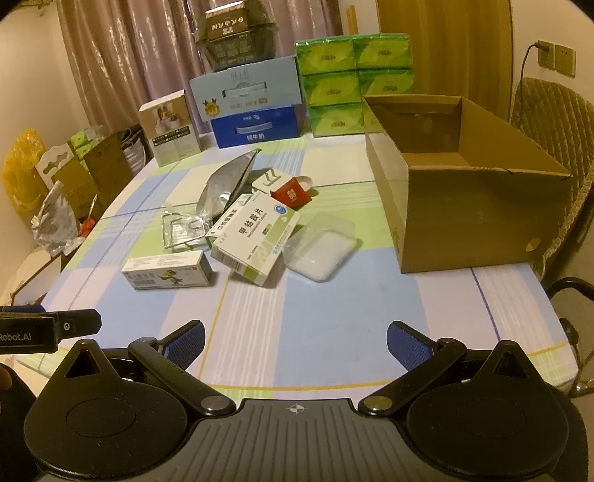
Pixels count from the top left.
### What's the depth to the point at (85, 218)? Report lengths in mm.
1082 mm

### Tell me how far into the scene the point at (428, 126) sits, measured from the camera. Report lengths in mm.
459 mm

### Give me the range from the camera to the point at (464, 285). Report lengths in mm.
265 mm

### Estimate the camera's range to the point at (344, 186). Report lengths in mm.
454 mm

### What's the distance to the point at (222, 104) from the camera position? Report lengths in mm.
603 mm

